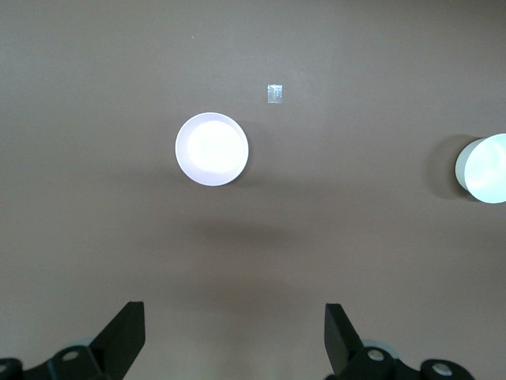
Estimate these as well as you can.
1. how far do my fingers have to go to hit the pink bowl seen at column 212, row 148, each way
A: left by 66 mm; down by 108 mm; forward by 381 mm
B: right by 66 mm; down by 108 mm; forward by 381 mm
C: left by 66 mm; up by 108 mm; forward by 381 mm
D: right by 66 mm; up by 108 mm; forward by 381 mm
C
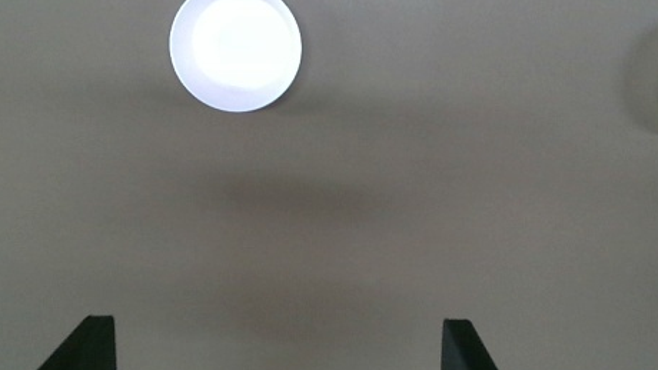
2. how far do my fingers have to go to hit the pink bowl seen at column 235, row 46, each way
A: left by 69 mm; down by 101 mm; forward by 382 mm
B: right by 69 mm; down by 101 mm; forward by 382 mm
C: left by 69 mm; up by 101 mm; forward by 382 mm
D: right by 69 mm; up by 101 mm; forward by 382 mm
C
